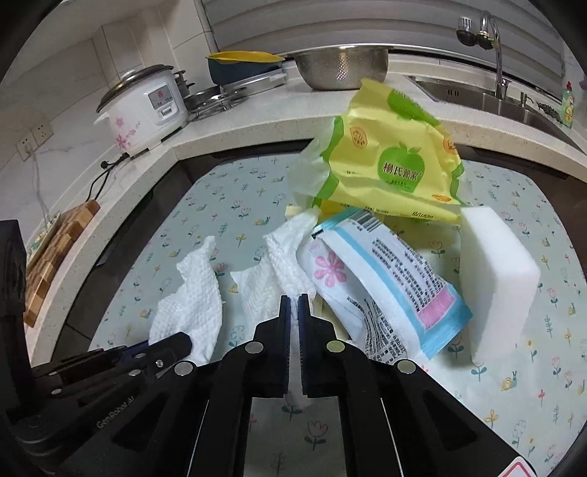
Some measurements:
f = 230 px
the spot at pixel column 313, row 261/the spot at pixel column 142, row 177 farther from lens - the spot at pixel column 142, row 177
yellow-green wrapper position in the image - column 388, row 161
true distance the spot at pixel column 363, row 374 to the spot at pixel column 371, row 244 - 9 cm
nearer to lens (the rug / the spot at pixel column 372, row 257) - rug not found
